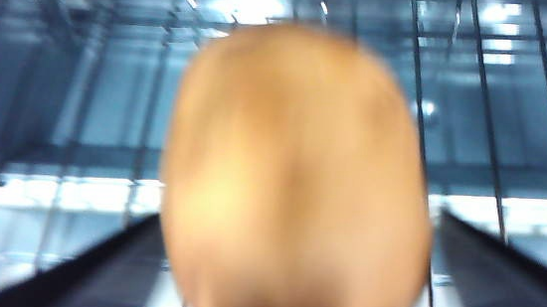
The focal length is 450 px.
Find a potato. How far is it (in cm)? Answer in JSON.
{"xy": [296, 192], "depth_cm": 8.2}
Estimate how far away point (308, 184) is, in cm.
8.3
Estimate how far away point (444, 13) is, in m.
0.235
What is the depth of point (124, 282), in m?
0.094
